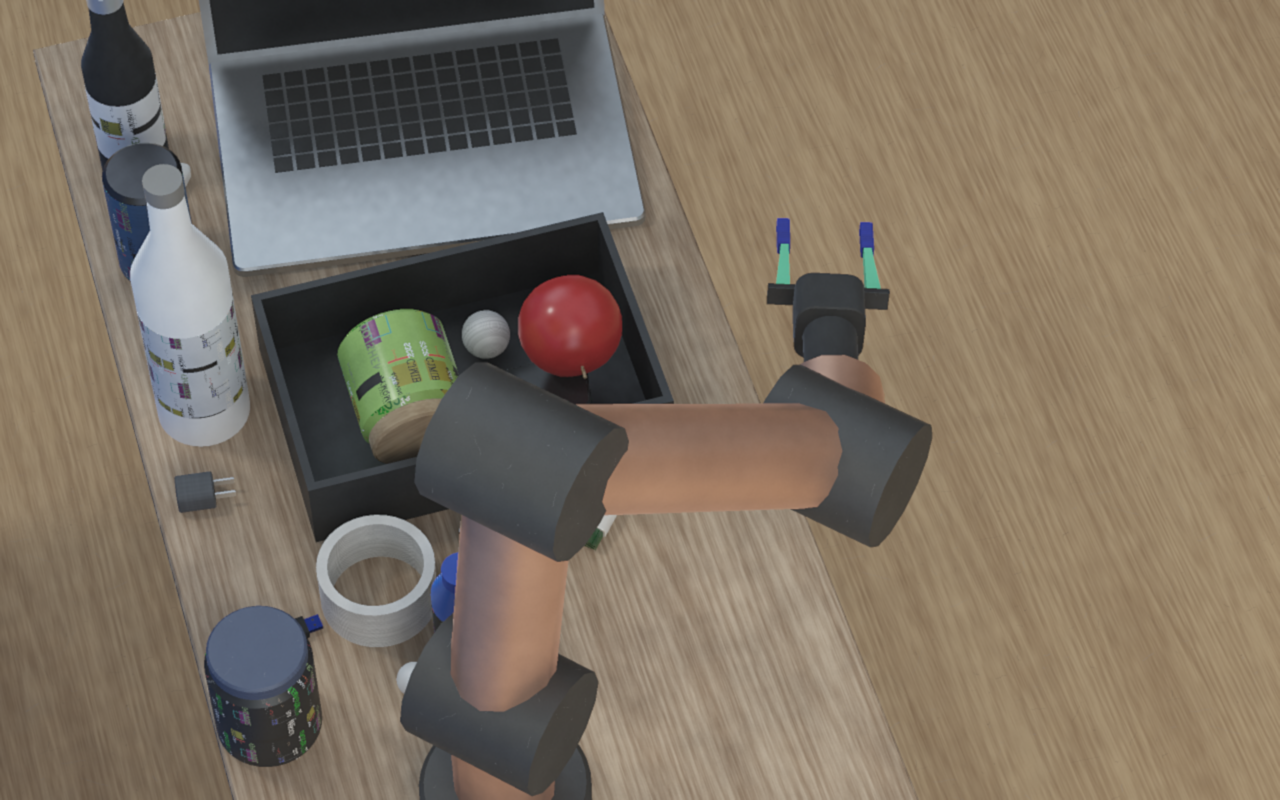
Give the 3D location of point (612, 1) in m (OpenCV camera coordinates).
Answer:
(-0.033, -0.476, 4.083)

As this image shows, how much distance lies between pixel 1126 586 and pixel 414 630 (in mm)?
1153

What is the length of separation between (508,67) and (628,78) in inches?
4.19

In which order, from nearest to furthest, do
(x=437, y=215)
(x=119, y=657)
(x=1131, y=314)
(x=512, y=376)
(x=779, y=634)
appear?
(x=512, y=376)
(x=779, y=634)
(x=437, y=215)
(x=119, y=657)
(x=1131, y=314)

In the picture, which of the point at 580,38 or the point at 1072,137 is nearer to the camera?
the point at 580,38

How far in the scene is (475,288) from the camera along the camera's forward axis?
2864 mm

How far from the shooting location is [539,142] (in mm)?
2967

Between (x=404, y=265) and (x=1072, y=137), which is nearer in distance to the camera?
(x=404, y=265)

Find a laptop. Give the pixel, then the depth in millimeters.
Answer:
[412,125], 2976 millimeters

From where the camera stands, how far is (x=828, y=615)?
2.71m

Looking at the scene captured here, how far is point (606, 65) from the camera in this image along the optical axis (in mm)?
3017

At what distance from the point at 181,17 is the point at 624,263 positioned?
485mm

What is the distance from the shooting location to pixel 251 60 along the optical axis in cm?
302.0

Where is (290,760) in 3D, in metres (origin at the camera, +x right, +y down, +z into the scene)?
(-0.268, 0.276, 2.622)

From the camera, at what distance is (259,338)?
281.8 cm

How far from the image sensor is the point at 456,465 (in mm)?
2260

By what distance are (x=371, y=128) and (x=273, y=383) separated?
30.2 centimetres

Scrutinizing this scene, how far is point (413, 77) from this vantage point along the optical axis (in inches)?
118.46
